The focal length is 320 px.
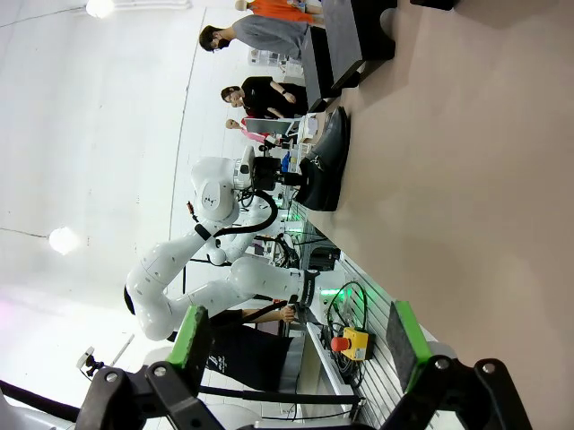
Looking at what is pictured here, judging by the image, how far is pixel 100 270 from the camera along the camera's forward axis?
14.790ft

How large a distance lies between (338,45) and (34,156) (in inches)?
206.82

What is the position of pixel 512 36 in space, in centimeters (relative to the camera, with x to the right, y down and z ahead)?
(20.7, -17.1, 21.2)

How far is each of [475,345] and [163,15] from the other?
5442 millimetres

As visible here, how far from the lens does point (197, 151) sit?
4.78 metres

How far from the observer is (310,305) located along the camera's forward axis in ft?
3.51

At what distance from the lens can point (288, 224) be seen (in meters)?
2.46

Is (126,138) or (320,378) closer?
(320,378)

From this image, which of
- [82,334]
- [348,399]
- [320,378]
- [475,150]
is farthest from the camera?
[82,334]

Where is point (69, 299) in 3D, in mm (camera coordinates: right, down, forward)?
(-3179, 1137, 3894)

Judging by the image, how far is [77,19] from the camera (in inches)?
144.17

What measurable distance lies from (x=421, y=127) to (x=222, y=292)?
0.84 meters

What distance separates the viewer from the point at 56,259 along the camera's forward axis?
427.2cm

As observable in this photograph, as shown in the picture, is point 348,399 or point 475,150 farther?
point 348,399

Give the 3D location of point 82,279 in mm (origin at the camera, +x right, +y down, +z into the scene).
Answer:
(-3311, 939, 4450)

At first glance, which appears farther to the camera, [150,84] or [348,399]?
[150,84]

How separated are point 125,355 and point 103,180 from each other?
8.542 feet

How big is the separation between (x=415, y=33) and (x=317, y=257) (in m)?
1.74

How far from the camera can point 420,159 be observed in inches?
15.88

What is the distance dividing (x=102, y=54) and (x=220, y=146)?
2.45 metres

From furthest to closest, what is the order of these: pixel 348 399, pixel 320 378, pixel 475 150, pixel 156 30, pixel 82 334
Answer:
pixel 156 30 > pixel 82 334 > pixel 320 378 > pixel 348 399 > pixel 475 150

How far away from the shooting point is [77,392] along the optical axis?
2.38m

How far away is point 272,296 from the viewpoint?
103.7 cm
